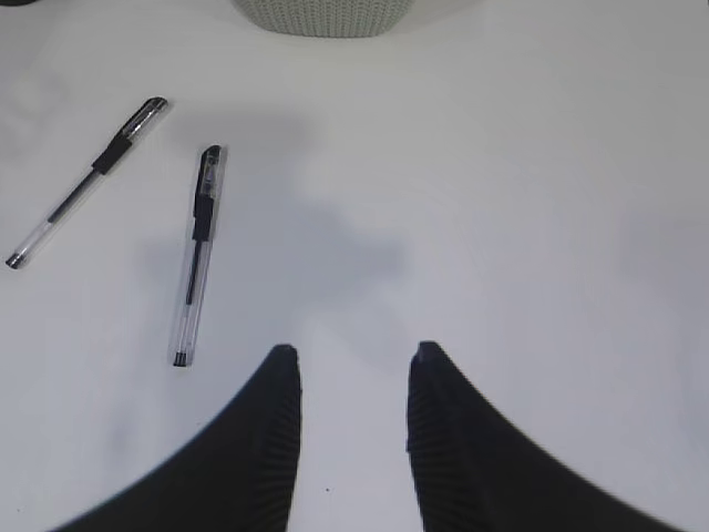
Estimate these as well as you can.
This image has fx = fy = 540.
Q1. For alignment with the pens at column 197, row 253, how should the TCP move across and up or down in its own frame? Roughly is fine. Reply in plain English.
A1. To line the gripper up with the pens at column 197, row 253 in its own frame, it should move 99 mm to the left and 82 mm down.

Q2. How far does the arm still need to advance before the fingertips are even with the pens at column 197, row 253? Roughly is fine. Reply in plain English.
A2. The forward offset of the pens at column 197, row 253 from the gripper's fingertips along the gripper's pointing direction is 232 mm.

